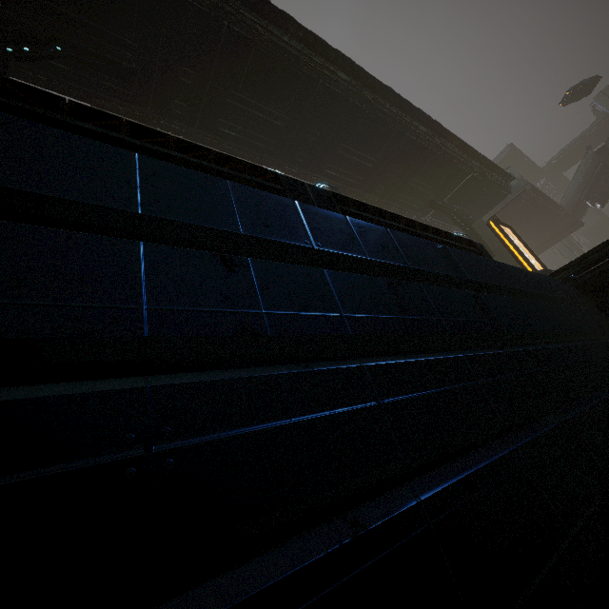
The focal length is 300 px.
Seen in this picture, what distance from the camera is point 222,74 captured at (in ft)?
38.4

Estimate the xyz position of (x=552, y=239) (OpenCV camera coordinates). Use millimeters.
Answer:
(32461, -8536, 39875)

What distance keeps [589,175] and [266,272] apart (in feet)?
159

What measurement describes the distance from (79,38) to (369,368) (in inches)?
540

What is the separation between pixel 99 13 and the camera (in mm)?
9438

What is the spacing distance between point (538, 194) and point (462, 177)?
18105 millimetres

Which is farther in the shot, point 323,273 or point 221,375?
point 323,273

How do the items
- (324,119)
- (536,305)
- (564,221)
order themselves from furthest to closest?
1. (564,221)
2. (324,119)
3. (536,305)

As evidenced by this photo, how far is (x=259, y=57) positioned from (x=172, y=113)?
4050 millimetres

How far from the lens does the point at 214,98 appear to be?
1230 centimetres

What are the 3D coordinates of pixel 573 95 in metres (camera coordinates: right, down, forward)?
(27.33, -21.23, 30.95)

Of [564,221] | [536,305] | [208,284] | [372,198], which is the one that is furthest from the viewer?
[564,221]

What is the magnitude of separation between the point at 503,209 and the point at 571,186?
13.3 metres

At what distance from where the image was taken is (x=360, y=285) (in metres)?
2.96

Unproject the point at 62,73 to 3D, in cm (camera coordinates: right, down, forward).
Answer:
(-822, -783, 1034)

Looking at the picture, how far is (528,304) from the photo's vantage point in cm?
554

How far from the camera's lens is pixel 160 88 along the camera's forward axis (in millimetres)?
11484

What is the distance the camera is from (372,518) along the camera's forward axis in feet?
5.63

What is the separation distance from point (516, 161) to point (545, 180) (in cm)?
1080

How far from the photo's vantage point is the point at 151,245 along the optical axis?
195 cm

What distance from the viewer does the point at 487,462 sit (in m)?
2.45

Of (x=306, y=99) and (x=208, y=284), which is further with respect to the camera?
(x=306, y=99)

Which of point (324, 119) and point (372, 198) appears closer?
point (324, 119)
